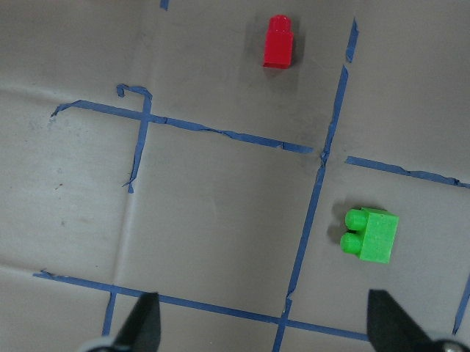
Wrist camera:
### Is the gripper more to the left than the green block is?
yes

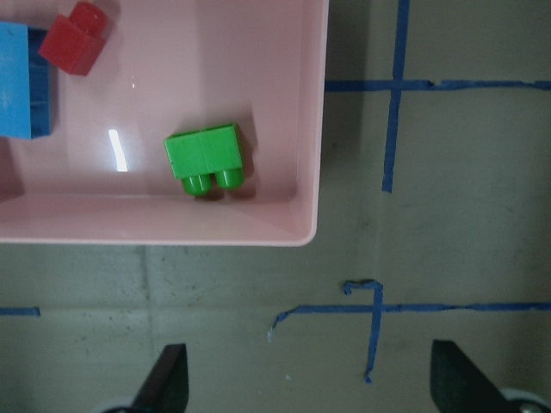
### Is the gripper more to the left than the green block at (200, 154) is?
no

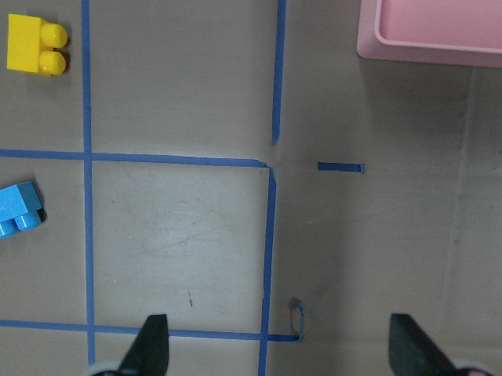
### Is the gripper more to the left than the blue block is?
no

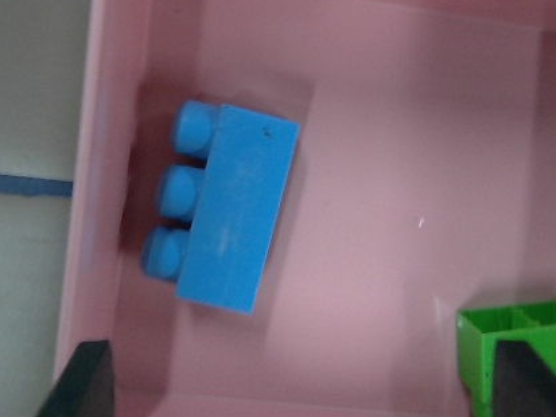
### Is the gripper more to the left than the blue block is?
no

